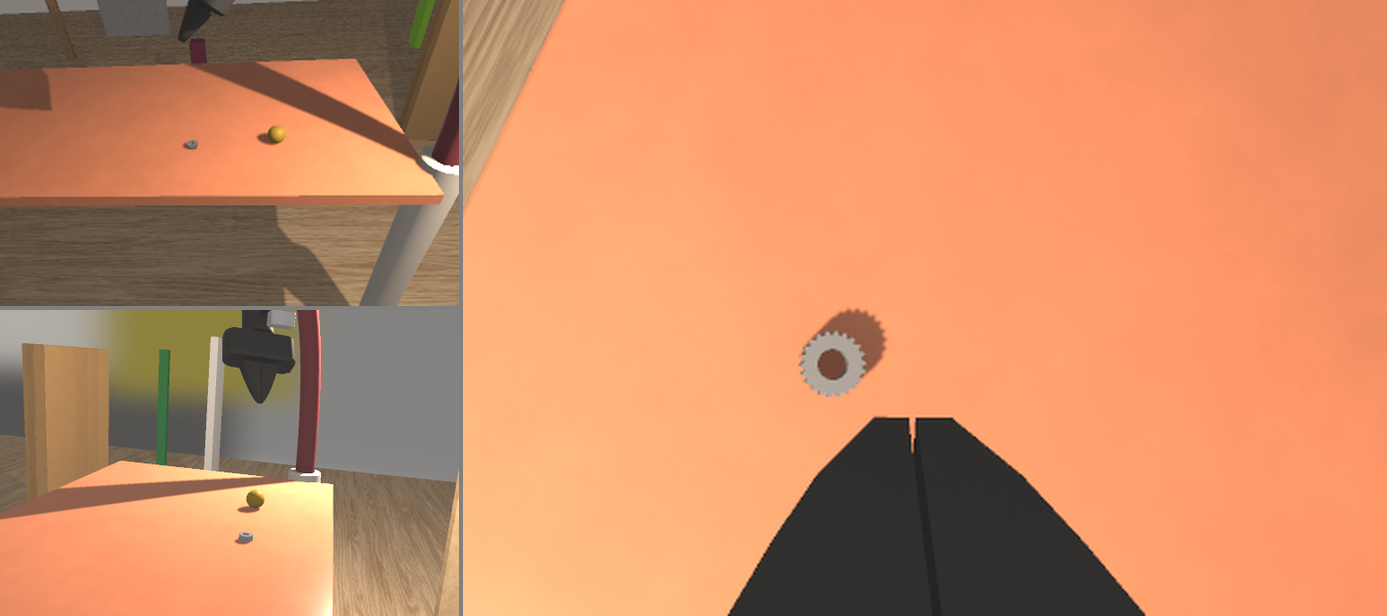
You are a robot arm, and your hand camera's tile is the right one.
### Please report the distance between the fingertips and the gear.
0.232 m

